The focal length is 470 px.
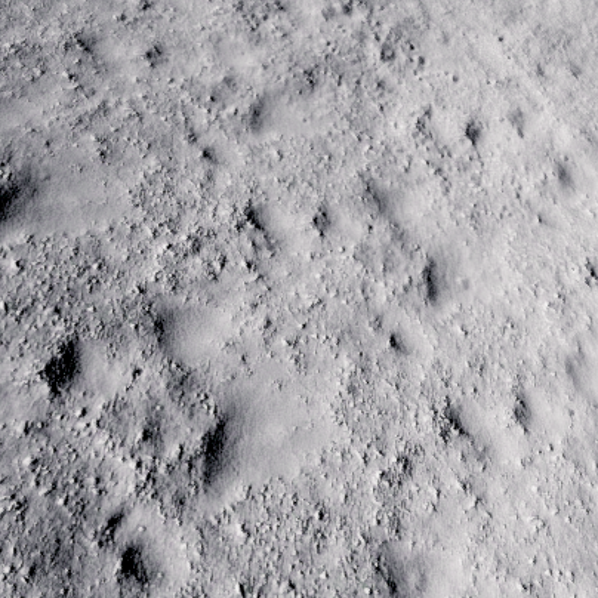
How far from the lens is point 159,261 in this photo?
262 inches

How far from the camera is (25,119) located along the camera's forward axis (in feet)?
24.6

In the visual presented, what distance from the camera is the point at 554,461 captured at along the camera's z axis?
19.0 feet

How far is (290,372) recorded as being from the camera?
19.8ft

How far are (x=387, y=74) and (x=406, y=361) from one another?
6509 mm

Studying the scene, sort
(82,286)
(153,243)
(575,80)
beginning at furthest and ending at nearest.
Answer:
(575,80)
(153,243)
(82,286)

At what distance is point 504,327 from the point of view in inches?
274

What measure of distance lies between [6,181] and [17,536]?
14.6 feet

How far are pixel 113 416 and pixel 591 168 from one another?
31.9 ft

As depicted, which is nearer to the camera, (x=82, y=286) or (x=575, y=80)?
(x=82, y=286)

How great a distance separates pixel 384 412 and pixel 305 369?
1.16m

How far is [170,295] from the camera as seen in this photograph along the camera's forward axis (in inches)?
252

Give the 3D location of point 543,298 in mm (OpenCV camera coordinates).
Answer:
(4020, 5, 7386)

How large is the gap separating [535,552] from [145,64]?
30.8ft

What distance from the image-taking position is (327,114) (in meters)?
9.05

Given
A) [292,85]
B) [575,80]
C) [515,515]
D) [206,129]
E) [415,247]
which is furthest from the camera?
[575,80]

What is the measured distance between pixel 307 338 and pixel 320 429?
4.22ft

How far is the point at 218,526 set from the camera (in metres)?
4.89

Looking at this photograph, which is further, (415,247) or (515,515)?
(415,247)

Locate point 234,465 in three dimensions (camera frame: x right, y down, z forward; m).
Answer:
(-0.71, 1.91, 5.28)

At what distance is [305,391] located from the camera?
5.93 m

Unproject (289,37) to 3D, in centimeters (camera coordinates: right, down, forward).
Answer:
(-9, -498, 1011)

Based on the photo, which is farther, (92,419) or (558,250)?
(558,250)
